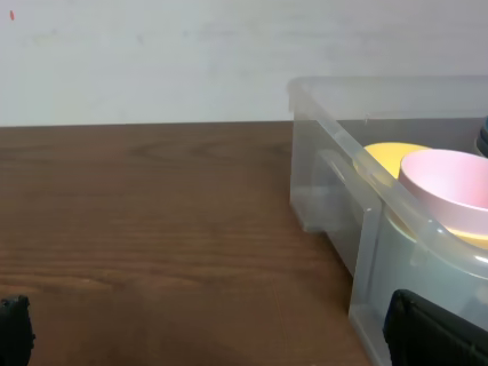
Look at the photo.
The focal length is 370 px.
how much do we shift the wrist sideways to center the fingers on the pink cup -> right 17.6 centimeters
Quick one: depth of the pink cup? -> 24.0 centimeters
